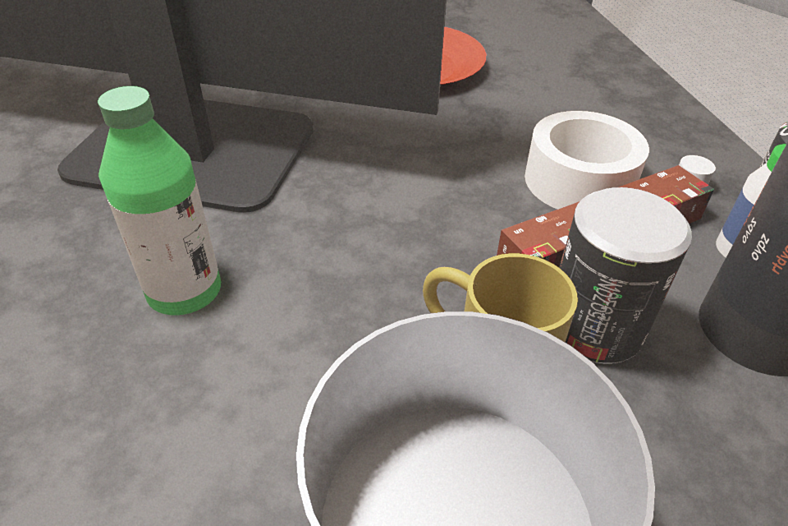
the can located at 620,269 depth (from camera): 15 in
the surface at 103,79 rearward offset from the bottle located at 157,205: 13 in
more distant: the surface at 152,132 or the monitor located at 239,55: the monitor located at 239,55
depth margin the surface at 779,91 over the surface at 221,117: 75 in
distance camera to the surface at 483,85: 30 in
the surface at 682,176 camera distance: 22 in
camera depth of the surface at 9,252: 21 in
